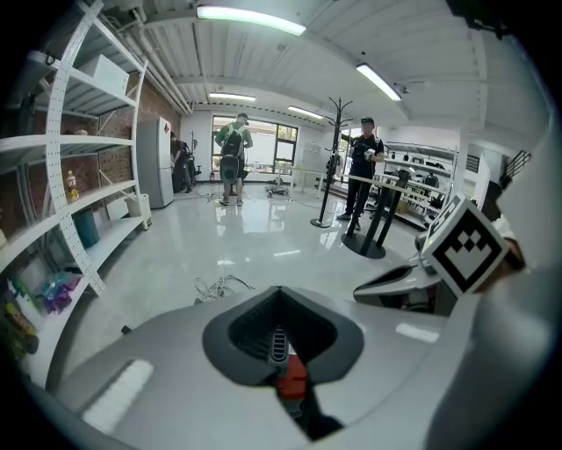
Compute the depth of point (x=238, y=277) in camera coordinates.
That's 0.849 m.
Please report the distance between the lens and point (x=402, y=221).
2.601 m.
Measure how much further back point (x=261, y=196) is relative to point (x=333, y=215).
0.743 m behind.
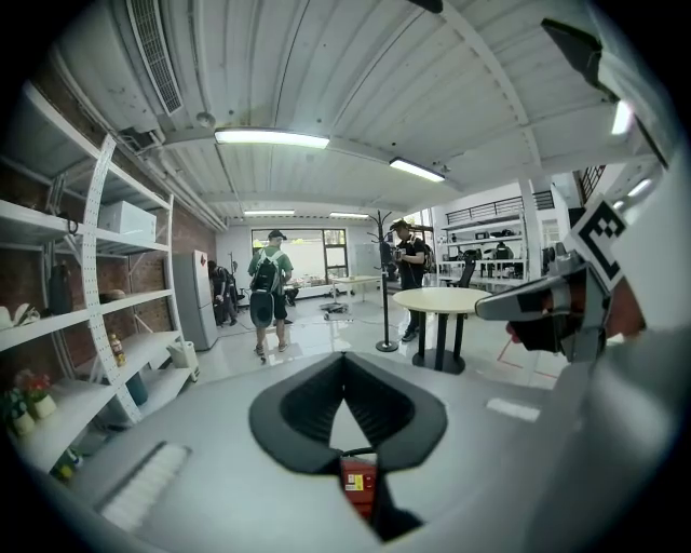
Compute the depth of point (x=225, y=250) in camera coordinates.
That's 4.294 m.
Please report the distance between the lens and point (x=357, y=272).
5.774 m.
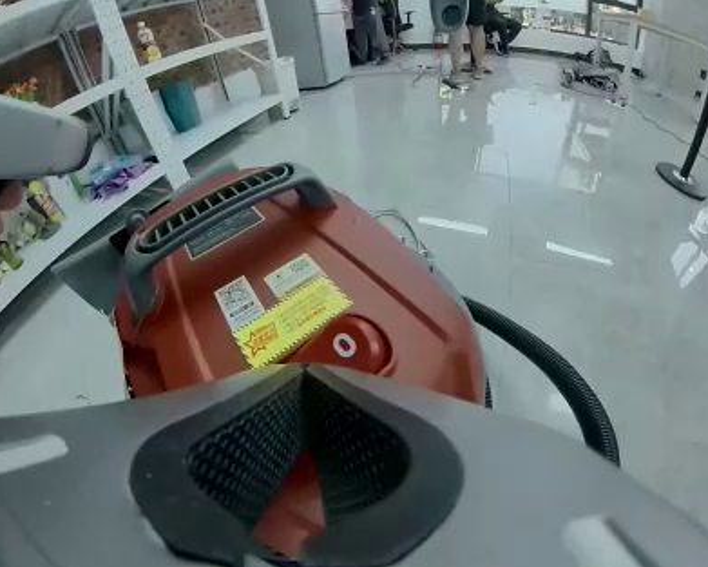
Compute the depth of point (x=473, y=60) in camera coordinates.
That's 2.093 m.
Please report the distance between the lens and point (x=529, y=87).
1.723 m.
